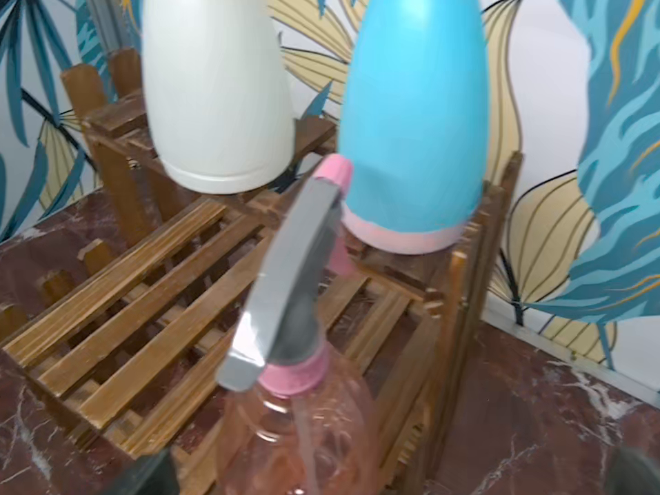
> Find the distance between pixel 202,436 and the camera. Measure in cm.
Its depth is about 32.7 centimetres.
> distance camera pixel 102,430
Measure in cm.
Close to 33.0 centimetres.
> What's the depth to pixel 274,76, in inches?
The camera is 10.4 inches from pixel 274,76.
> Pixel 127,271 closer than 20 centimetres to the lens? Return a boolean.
false
